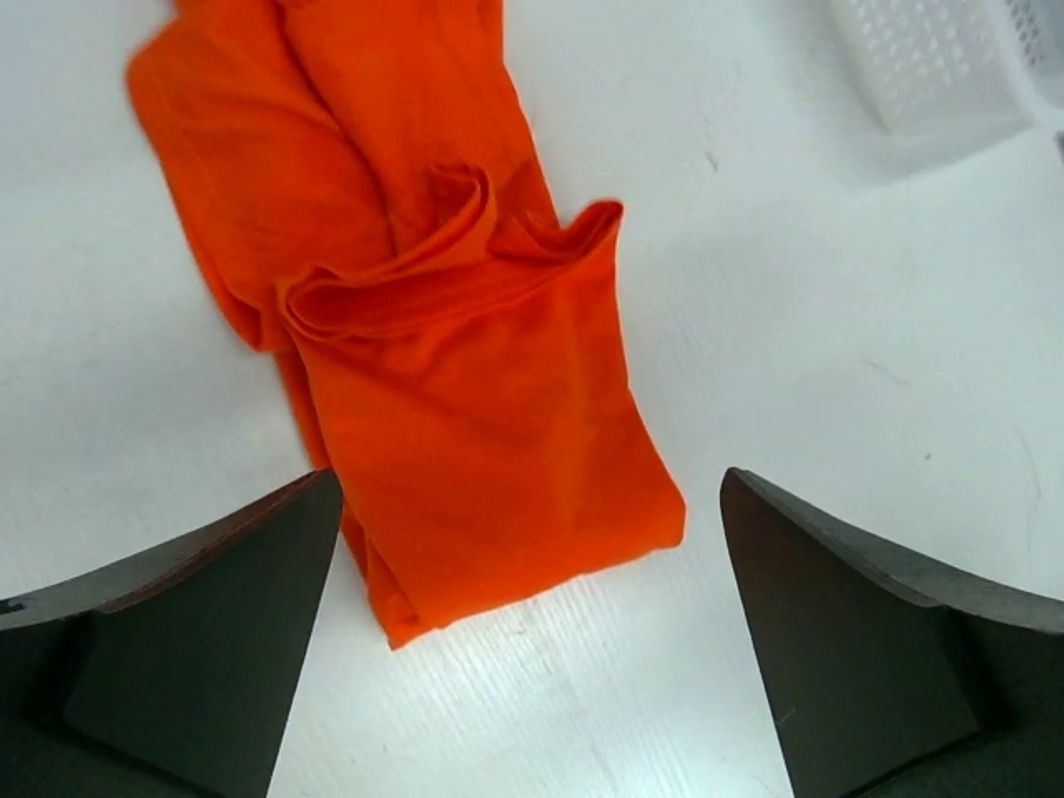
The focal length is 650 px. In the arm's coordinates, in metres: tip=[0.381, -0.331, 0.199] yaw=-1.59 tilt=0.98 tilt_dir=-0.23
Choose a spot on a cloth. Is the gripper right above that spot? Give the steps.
Cloth: pixel (341, 142)
Where the gripper would land: (403, 466)
Offset right in the image ≈ -0.029 m
Offset up in the image ≈ 0.148 m
Image right, in the arm's axes = (cos(yaw), sin(yaw)) = (cos(-1.59), sin(-1.59)) = (-0.019, -1.000)
Image up, in the arm's axes = (-sin(yaw), cos(yaw)) = (1.000, -0.019)
Move = offset right × image right + offset up × image up = -0.029 × (-0.019, -1.000) + 0.148 × (1.000, -0.019) = (0.149, 0.026) m
Goal = tip + move = (0.381, -0.331) + (0.149, 0.026) = (0.530, -0.305) m
Length of the move = √(0.149² + 0.026²) = 0.151 m
Lined up (within 0.02 m)? 0.151 ≥ 0.02, so no
